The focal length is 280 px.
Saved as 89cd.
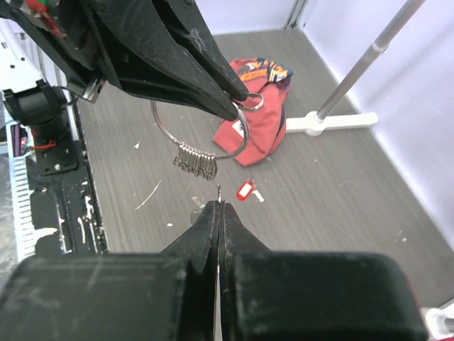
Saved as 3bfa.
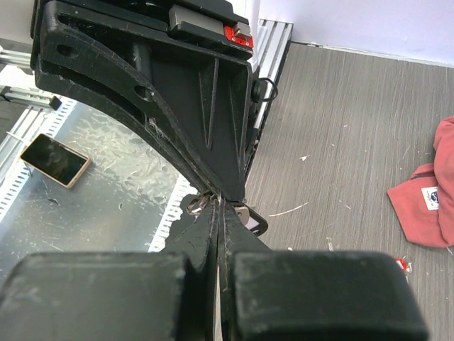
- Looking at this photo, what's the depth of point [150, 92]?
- 12.3 centimetres
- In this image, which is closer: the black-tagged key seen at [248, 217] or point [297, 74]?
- The black-tagged key seen at [248, 217]
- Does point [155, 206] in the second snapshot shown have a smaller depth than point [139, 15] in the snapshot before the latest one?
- No
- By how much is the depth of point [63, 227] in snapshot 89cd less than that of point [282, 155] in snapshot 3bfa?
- 9.1 centimetres
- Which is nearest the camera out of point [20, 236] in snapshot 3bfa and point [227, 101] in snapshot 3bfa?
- Point [227, 101] in snapshot 3bfa
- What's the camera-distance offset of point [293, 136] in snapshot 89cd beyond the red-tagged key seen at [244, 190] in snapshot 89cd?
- 10.0 centimetres
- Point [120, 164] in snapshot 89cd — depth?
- 57.3 centimetres
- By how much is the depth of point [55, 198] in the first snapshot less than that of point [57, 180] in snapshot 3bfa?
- 8.5 centimetres
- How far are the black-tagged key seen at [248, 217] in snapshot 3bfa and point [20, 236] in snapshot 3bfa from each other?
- 59.4 centimetres
